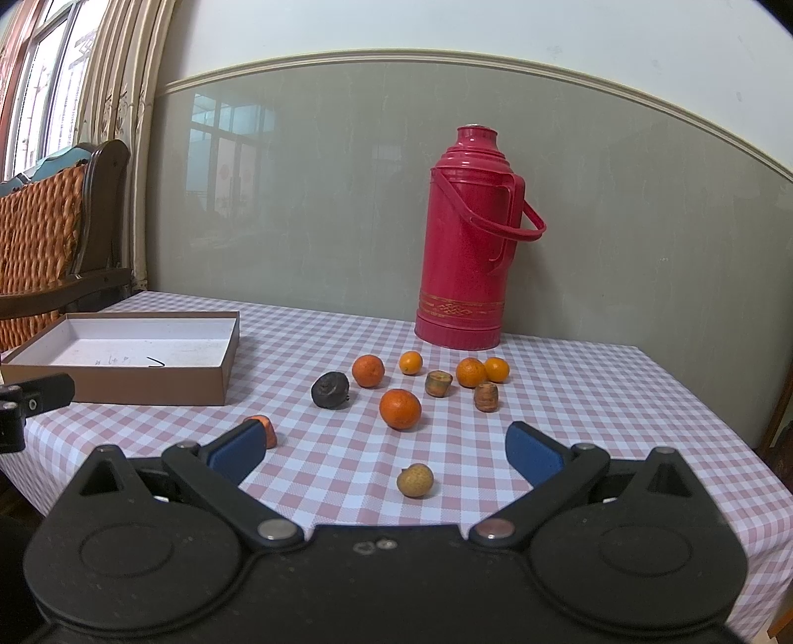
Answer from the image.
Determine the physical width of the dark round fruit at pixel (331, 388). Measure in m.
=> Roughly 0.040 meters.
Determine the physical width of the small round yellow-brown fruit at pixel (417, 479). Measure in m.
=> Roughly 0.028 meters.
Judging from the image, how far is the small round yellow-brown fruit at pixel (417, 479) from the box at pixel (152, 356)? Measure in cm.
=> approx 41.2 centimeters
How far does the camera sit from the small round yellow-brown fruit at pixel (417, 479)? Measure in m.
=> Estimated at 0.263 meters.
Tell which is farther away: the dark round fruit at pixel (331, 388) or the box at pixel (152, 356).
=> The box lies farther out.
